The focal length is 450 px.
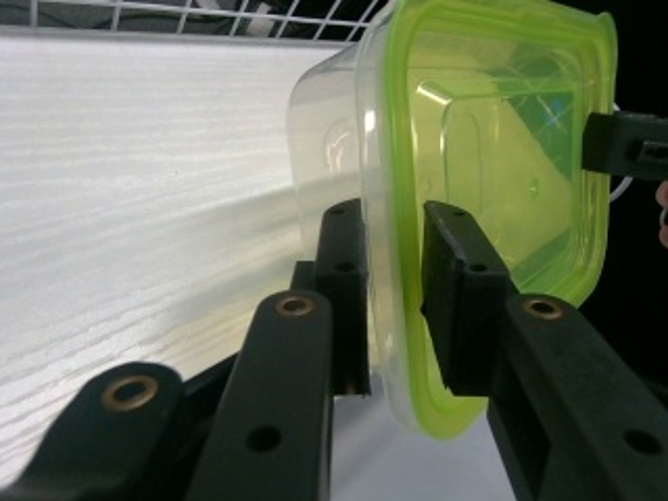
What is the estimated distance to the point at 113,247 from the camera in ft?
1.077

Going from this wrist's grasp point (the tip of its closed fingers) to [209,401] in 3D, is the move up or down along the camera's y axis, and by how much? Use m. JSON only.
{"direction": "down", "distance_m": 0.026}

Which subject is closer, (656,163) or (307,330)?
(307,330)

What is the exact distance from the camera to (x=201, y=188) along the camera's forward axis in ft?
1.232

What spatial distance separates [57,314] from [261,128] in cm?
21.7

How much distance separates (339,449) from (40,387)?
0.204 metres

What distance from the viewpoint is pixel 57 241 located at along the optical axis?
12.25 inches

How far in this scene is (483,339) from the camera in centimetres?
8.1

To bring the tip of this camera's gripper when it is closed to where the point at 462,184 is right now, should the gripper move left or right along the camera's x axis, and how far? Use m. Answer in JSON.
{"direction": "right", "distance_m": 0.043}

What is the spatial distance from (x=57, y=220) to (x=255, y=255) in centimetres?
14.1

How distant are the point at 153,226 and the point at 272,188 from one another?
0.359ft

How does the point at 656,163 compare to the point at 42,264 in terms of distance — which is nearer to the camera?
the point at 656,163

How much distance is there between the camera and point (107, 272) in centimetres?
31.8

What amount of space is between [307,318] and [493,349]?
35mm

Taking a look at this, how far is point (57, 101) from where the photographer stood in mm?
317

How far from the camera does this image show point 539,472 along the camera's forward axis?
64 millimetres

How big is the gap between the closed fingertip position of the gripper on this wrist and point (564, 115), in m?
0.141

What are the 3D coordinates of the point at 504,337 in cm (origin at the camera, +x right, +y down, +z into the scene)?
(2.8, 1.4, 7.3)

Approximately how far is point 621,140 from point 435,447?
1.019ft

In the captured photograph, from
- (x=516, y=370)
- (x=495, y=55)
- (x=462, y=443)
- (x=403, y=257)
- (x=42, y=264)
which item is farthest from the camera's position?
(x=462, y=443)

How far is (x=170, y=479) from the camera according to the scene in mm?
54

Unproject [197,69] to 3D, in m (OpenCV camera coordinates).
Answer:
(-0.107, -0.143, 0.365)

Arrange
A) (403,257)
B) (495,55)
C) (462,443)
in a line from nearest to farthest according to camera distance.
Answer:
(403,257), (495,55), (462,443)

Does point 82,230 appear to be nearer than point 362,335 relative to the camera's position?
No

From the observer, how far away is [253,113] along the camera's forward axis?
40.0 cm

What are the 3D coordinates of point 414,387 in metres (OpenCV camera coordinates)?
(0.021, 0.035, 0.115)

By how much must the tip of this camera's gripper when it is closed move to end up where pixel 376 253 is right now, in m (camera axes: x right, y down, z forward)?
(-0.001, 0.005, 0.005)
